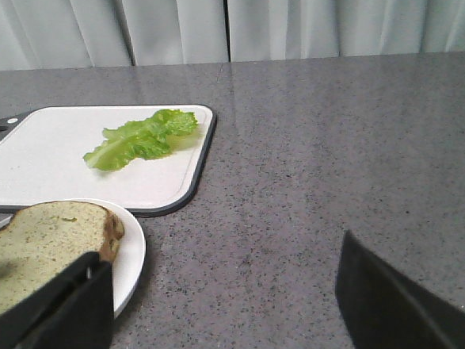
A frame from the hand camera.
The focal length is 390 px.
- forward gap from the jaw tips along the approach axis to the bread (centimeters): 20.5
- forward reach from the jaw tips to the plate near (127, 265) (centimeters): 19.9
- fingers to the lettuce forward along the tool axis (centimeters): 39.4
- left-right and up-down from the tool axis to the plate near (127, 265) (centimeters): left by 8.2; down by 13.2
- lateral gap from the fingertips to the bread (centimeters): left by 15.6
